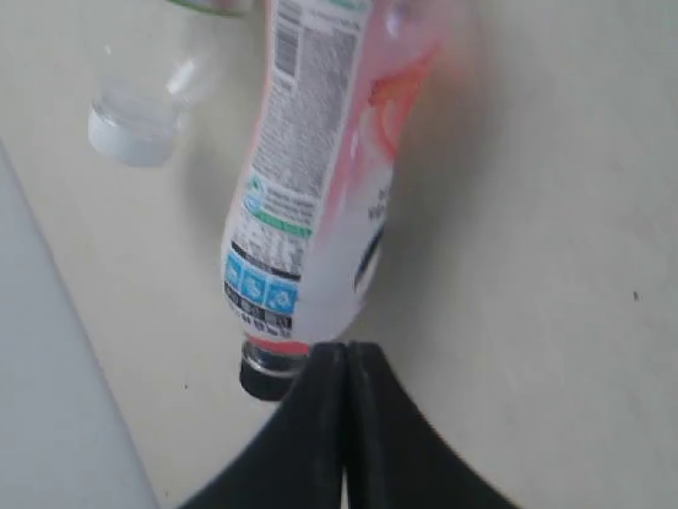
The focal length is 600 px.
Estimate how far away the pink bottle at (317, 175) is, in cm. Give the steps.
Physical size ≈ 5.7 cm
Opposite edges: (247, 164), (390, 188)
Apparent size = sqrt((390 - 247)^2 + (188 - 164)^2) = 145 px
Depth = focal length * physical size / apparent size = 600 * 5.7 / 145 = 23.6 cm
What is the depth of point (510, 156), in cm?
24.2
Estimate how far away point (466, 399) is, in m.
0.279
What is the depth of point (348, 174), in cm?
22.1
